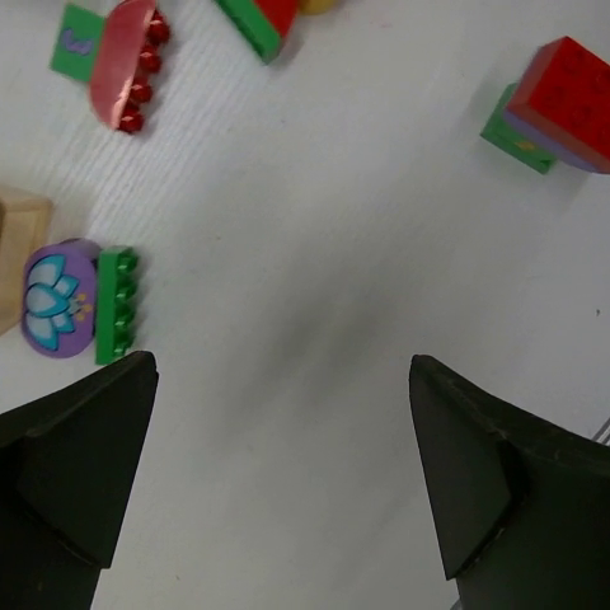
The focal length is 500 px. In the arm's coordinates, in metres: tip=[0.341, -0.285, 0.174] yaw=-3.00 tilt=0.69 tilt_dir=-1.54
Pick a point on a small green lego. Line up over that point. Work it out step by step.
Small green lego: at (74, 51)
Going straight down, the gripper lands at: (266, 284)
Gap right in the picture ≈ -0.093 m
Gap up in the picture ≈ 0.120 m
Picture right, in the arm's axes = (cos(yaw), sin(yaw)) = (cos(-3.00), sin(-3.00)) = (-0.990, -0.141)
Picture up, in the arm's axes = (-sin(yaw), cos(yaw)) = (0.141, -0.990)
Move = gap right * picture right + gap up * picture up = -0.093 * (-0.990, -0.141) + 0.120 * (0.141, -0.990) = (0.109, -0.106) m
Goal = tip + move = (0.341, -0.285) + (0.109, -0.106) = (0.450, -0.391) m
Distance to move = sqrt(0.109^2 + (-0.106)^2) = 0.152 m
Already lined up (within 0.02 m)? 0.152 >= 0.02, so no
